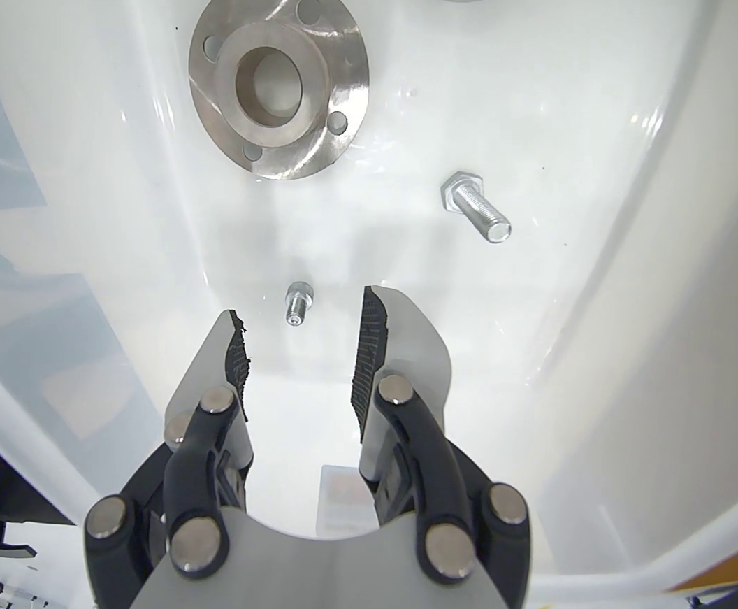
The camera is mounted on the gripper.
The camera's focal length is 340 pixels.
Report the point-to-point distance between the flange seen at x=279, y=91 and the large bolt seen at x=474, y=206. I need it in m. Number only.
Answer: 0.068
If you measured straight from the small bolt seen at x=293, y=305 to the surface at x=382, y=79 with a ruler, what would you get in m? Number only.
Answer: 0.092
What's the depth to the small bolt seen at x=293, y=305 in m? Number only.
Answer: 0.148
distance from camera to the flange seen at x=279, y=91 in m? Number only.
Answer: 0.095
